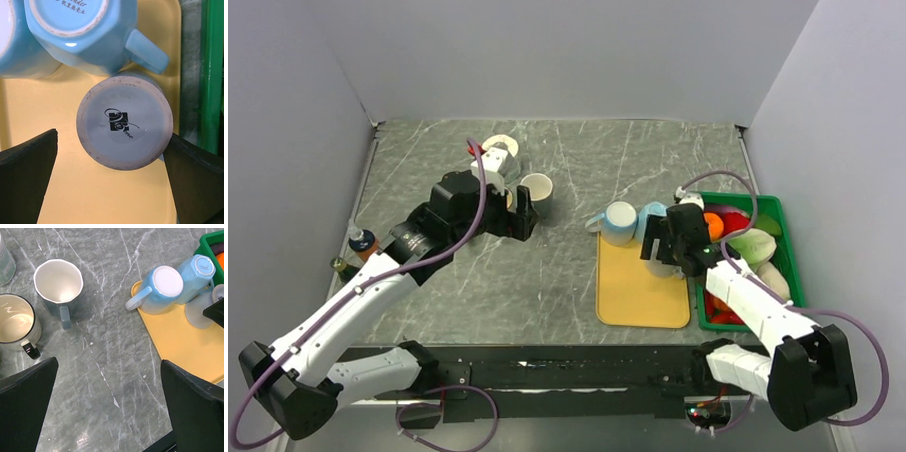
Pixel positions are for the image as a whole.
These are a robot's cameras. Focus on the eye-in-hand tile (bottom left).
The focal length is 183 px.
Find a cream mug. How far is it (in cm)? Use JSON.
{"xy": [6, 323], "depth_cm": 37.1}
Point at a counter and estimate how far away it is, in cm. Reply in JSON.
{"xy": [107, 335], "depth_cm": 42.3}
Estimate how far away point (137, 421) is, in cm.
39.3
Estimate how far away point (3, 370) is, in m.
0.361
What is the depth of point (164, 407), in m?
0.413
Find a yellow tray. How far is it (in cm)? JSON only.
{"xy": [204, 354], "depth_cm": 46.3}
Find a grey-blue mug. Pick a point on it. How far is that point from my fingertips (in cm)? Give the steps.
Where the fingertips would meet: pixel (108, 362), depth ~ 14.9 cm
Grey-blue mug: pixel (58, 281), depth ~ 33.7 cm
Forward = object depth - fingertip depth = 33.7 - 14.9 = 18.8 cm
Right of the fingertips ~ -10.0 cm
Down from the fingertips ~ -12.7 cm
Distance = sqrt(forward**2 + right**2 + down**2) = sqrt(18.8**2 + (-10.0)**2 + (-12.7)**2) = 24.8 cm
